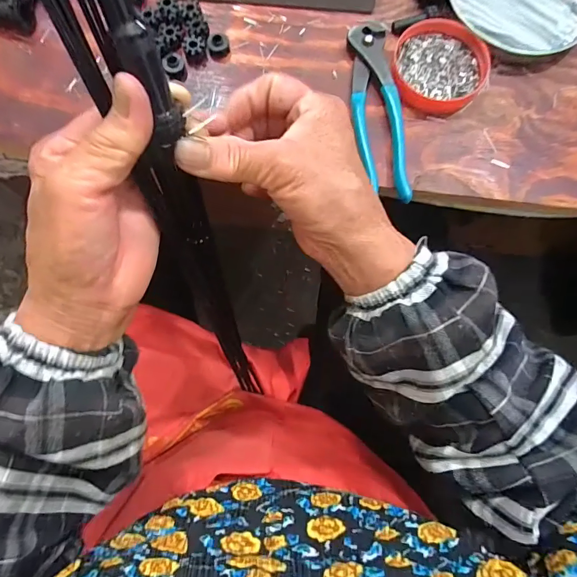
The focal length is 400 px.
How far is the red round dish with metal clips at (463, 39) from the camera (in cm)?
34.4
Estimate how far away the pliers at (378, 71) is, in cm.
33.8
